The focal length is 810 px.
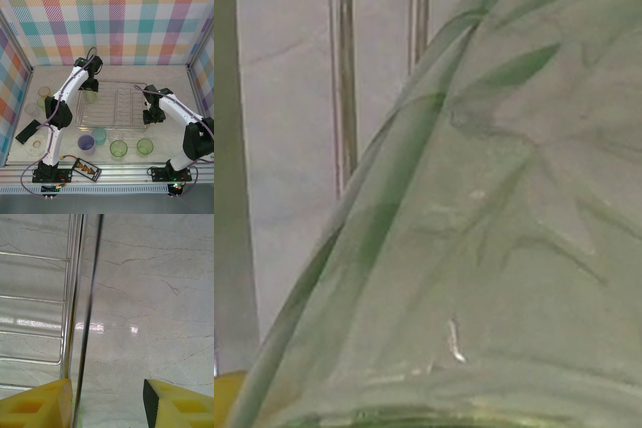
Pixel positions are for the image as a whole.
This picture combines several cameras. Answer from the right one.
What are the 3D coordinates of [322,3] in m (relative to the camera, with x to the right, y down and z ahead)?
(-0.028, -0.056, 0.217)

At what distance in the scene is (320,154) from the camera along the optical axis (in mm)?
233

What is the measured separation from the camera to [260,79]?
0.756ft

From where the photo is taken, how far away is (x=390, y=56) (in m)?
0.217

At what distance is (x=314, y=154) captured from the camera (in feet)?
0.768

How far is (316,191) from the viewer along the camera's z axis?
0.781 feet

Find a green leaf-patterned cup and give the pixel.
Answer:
[622,166]

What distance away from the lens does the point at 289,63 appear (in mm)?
226

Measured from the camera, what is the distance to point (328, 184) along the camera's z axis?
9.30 inches

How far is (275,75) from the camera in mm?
229
